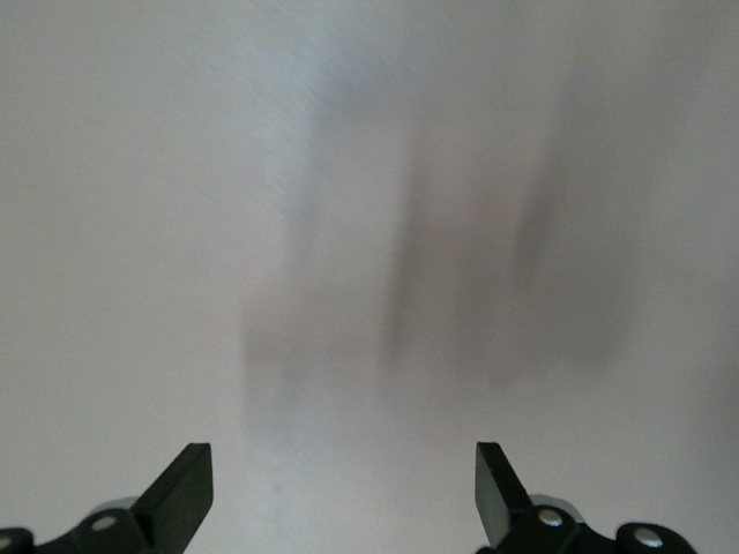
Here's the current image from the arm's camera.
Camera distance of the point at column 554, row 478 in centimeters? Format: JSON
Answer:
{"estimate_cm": 20.9}
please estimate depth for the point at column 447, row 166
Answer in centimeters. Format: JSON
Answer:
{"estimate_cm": 16.7}
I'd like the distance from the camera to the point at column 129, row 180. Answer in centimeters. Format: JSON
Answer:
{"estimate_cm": 17.2}
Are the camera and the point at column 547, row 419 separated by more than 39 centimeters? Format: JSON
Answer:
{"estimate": false}
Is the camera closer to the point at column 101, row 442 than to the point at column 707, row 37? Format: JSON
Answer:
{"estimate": false}
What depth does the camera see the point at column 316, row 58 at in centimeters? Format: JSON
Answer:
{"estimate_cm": 15.7}
